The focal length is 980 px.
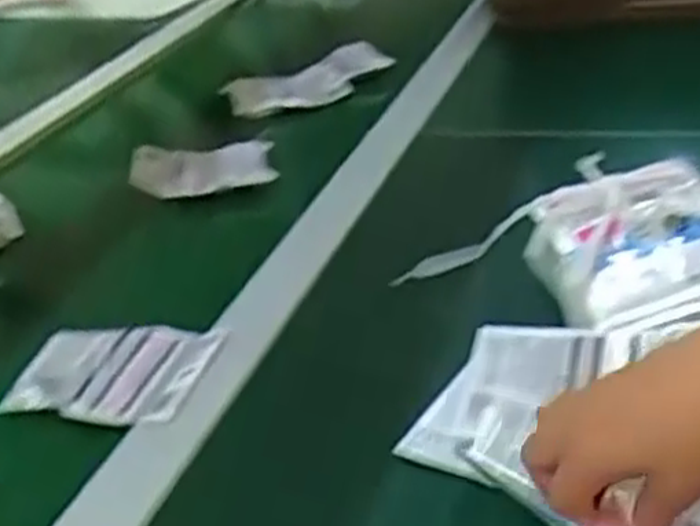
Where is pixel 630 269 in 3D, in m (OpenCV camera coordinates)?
(0.185, 0.004, 0.636)

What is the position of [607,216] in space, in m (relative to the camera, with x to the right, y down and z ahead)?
(0.177, -0.032, 0.667)

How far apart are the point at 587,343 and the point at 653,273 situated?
7.4 cm

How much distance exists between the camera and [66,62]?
5.449ft

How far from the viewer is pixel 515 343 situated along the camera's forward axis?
2.008 feet

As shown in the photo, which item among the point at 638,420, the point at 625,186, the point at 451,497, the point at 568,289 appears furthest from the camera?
the point at 625,186

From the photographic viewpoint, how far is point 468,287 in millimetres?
738

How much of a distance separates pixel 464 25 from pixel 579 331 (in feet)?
3.126

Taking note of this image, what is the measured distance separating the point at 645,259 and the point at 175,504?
33.3cm

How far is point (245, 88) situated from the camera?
3.714 feet

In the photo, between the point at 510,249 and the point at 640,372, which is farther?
the point at 510,249

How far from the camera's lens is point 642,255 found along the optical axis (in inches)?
25.22

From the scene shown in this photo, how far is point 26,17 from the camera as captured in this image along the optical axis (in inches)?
63.31

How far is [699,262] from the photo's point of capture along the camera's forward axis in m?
0.622

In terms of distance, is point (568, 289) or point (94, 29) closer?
point (568, 289)

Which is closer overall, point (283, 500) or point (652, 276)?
point (283, 500)

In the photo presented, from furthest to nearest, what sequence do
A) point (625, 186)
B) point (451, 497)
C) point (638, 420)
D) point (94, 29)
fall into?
point (94, 29) → point (625, 186) → point (451, 497) → point (638, 420)

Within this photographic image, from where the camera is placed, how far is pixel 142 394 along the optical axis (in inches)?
25.71

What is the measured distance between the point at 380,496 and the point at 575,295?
18.5 cm

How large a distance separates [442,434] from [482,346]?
7.2cm

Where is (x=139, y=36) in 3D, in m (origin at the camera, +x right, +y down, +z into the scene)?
(-0.324, -0.350, 1.575)

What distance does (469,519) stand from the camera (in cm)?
53.7

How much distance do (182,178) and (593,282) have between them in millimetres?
487
